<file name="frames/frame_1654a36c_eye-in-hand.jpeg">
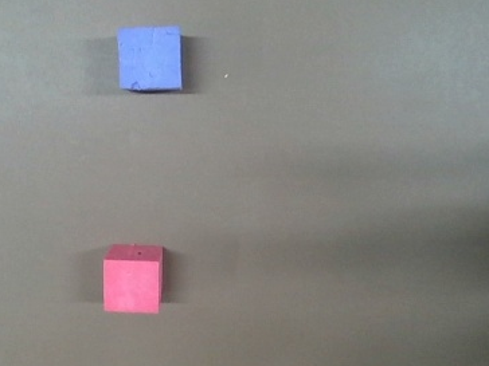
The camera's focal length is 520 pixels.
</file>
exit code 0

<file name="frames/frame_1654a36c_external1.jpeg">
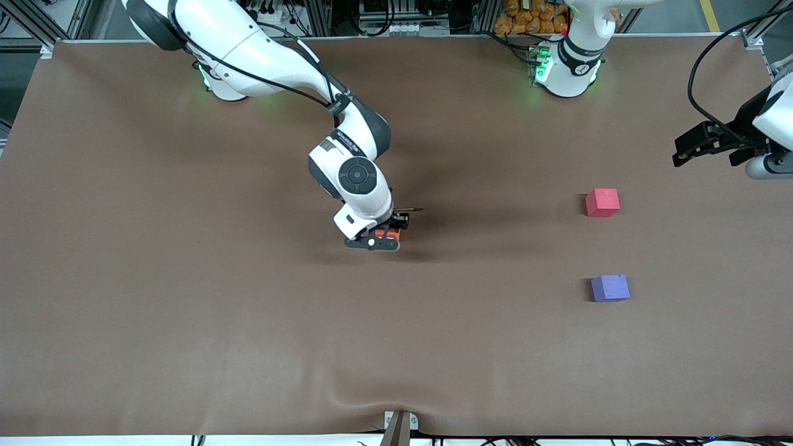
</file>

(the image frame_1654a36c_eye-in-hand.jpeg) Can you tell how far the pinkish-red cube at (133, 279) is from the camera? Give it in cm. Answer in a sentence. That's 56.0 centimeters.
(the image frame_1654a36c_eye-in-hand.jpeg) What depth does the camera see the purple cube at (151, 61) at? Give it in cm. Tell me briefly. 51.6 centimeters.
